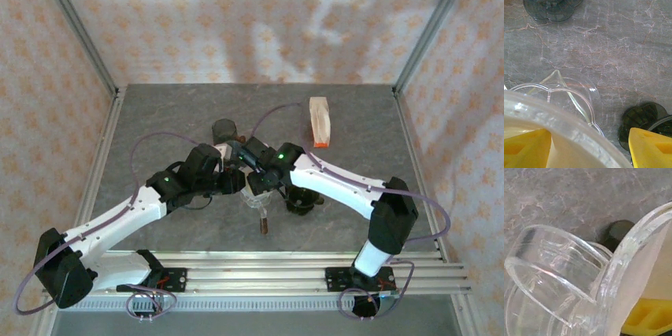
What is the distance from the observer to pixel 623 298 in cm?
9.0

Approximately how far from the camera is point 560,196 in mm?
304

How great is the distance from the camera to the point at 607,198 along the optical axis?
339mm

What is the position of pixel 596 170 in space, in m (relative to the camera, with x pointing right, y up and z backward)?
(0.008, 0.085, -0.335)

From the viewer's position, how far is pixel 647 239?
9.5 centimetres

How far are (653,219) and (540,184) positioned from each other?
0.210 metres

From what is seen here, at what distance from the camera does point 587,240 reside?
317 millimetres

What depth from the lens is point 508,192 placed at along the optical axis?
10.78 inches

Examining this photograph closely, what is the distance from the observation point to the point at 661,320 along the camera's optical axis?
0.354ft

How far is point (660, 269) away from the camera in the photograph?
0.130 meters

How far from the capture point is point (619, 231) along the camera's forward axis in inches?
12.77

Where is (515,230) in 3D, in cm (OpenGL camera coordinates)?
(-6.2, 1.8, -27.4)

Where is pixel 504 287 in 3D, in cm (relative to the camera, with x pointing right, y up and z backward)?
(-6.9, -2.9, -26.1)

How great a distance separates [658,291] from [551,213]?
18.3cm
